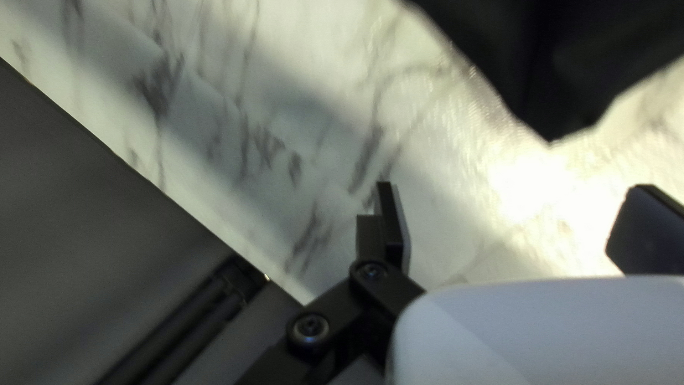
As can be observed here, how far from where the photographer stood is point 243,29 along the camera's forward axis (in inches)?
11.92

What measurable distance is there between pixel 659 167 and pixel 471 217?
0.389 feet

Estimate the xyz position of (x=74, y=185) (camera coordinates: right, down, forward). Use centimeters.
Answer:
(-29.7, -1.8, 42.5)

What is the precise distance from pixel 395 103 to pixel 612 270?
195 mm

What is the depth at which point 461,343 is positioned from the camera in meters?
0.067

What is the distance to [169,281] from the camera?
39.0 centimetres

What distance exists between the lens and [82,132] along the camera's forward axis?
1.466ft

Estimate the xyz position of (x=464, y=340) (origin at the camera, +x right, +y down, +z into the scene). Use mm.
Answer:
(21, 24, 67)

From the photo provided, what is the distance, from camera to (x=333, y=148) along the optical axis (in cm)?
32.0

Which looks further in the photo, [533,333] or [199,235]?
[199,235]

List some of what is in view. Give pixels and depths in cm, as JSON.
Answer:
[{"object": "shirt", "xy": [556, 64], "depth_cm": 20.2}]

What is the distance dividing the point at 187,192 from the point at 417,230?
25.0 cm

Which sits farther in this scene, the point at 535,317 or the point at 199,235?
the point at 199,235

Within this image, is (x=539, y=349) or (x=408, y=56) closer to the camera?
(x=539, y=349)

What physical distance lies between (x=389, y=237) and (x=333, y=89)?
210mm

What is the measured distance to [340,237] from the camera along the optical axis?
35.9 cm

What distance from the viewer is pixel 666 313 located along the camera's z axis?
0.230 feet

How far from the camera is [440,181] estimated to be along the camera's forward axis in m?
0.296
